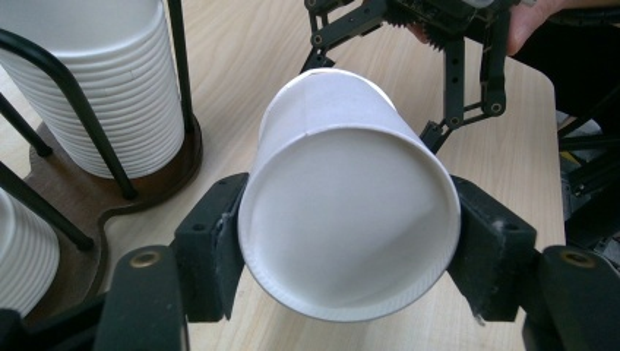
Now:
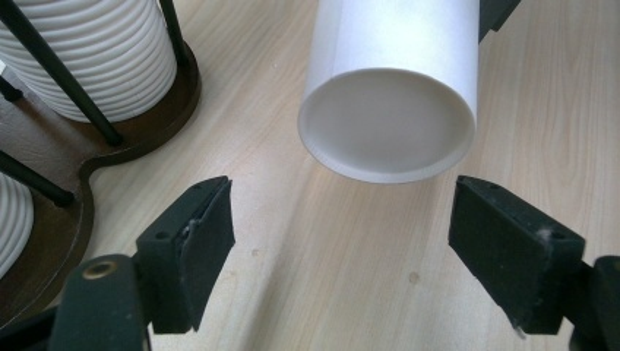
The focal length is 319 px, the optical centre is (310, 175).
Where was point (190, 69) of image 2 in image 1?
[195, 135]
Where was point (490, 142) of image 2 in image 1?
hidden
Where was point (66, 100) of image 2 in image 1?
[96, 162]
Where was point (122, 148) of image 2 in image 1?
[135, 201]
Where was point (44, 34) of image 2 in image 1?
[98, 121]
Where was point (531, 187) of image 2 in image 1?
hidden
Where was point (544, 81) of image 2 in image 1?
[479, 157]
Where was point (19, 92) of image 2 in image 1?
[50, 149]
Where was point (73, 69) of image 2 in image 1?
[111, 142]
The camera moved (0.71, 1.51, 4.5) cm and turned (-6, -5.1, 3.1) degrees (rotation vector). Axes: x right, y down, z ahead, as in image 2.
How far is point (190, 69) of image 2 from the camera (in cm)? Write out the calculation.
Match in image 1: (195, 135)
Lens distortion: small
Corrected for the turn = (195, 135) rotated by (6, 5.1, -3.1) degrees = (222, 108)
Shift in y = 108 - 69 = 39 px
Pixels from centre = 108 - 175 = -67 px
Depth = (focal length * move down - pixels from centre * move ahead) / shift = (319 * 1.51 - (-67) * 4.5) / 39 = (481.69 - (-301.5)) / 39 = 783.19 / 39 = 20.1 cm
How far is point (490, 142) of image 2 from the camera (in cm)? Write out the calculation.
Match in image 1: hidden, so can't triangulate
Estimated depth ~ 21.4 cm
